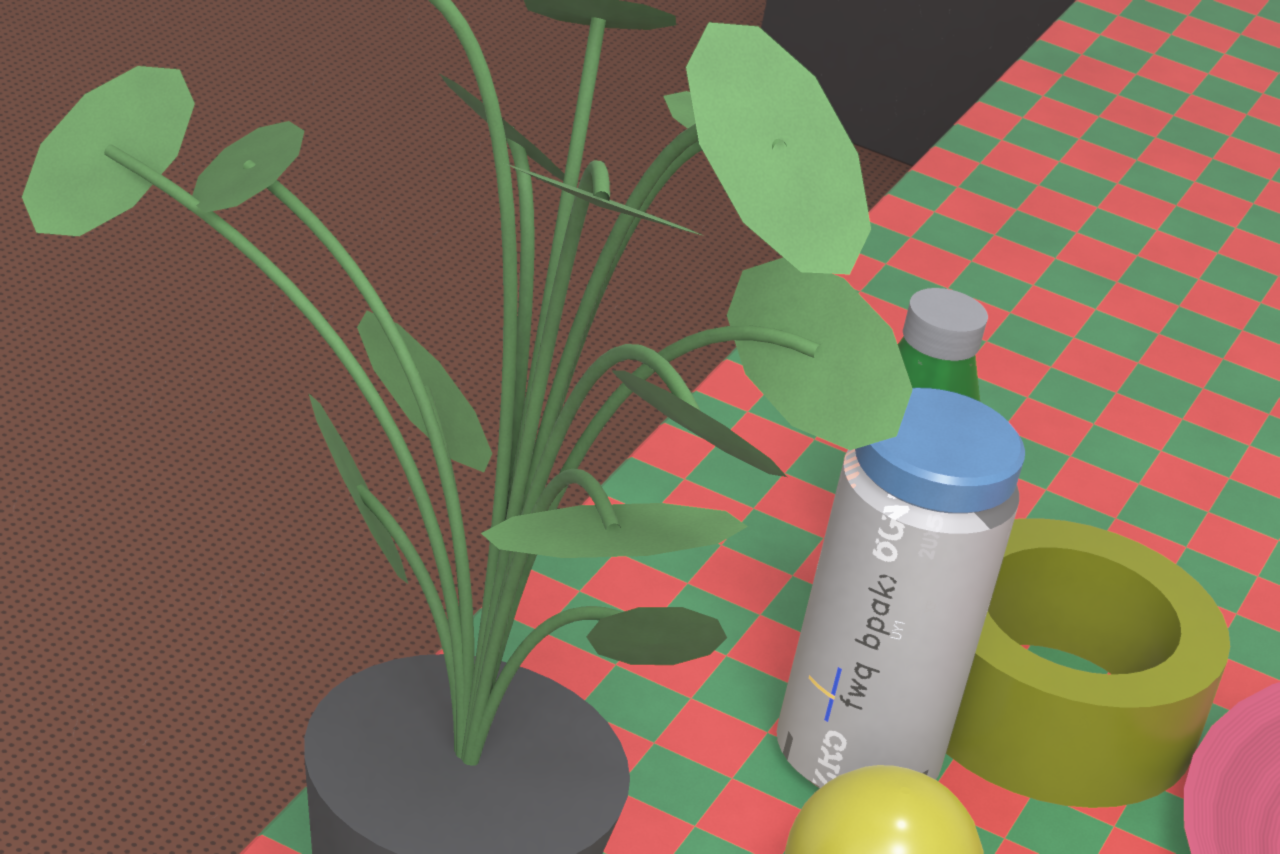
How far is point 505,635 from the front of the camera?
2.943 ft

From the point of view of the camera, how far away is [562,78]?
10.294 feet

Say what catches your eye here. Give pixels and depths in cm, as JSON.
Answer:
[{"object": "jar", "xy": [902, 591], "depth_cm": 102.6}]

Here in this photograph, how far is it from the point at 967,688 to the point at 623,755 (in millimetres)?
199

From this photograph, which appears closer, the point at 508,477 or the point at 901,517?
the point at 508,477

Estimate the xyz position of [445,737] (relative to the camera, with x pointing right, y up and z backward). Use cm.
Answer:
(-6.0, -9.6, -93.5)

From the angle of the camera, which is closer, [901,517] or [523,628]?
[901,517]

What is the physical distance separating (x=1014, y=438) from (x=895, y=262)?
39.1cm

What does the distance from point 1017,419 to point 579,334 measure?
1.727 ft

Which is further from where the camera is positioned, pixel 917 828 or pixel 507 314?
pixel 917 828

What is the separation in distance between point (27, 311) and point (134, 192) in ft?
5.698

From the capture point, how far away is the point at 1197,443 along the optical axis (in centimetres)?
132.5

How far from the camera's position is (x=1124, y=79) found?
161.7 cm

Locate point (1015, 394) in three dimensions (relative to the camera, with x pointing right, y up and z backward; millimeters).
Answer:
(166, 14, -1333)

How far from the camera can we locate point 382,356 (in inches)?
38.51

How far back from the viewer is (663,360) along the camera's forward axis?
0.740 metres

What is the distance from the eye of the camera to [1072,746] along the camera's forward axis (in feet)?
3.570

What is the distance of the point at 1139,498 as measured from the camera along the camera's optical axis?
1.281 metres
